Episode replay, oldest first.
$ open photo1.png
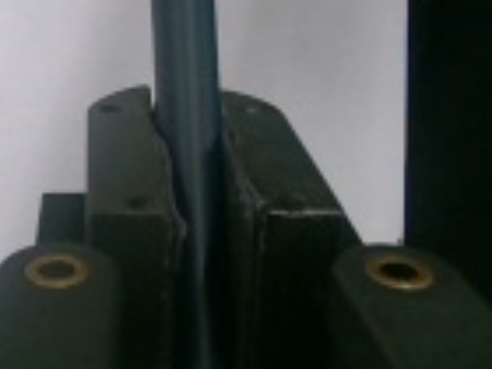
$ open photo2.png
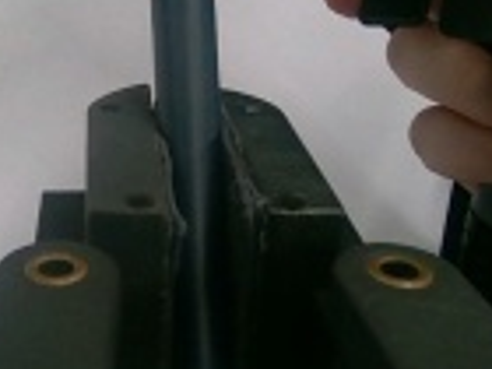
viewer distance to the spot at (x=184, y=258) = 0.090 metres.
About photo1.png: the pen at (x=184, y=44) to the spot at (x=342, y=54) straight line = 0.158 metres.
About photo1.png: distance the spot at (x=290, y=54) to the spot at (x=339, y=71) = 0.019 metres.
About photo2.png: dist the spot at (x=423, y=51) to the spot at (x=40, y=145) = 0.112 metres.
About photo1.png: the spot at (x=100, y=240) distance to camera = 0.080 metres.
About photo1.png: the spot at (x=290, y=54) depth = 0.238 metres.
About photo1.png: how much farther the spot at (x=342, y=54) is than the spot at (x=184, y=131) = 0.155 metres.
